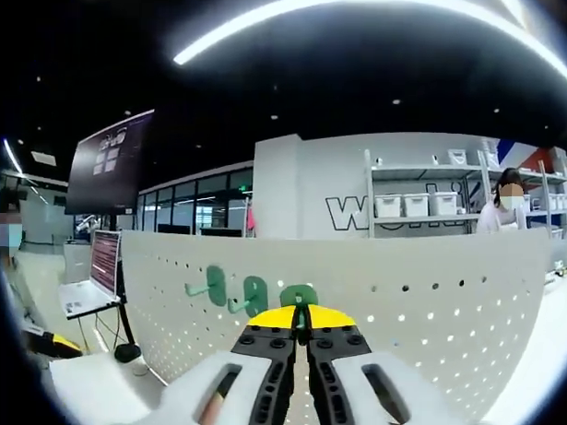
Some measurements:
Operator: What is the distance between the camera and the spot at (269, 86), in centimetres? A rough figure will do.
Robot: 192 centimetres
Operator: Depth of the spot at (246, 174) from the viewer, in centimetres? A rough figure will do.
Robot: 376 centimetres
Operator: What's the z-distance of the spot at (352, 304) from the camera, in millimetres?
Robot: 134 millimetres
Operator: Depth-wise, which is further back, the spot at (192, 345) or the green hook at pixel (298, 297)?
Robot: the spot at (192, 345)
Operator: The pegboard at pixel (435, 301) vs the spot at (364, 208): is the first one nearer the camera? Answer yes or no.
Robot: yes
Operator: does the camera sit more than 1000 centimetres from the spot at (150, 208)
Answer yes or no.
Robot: no
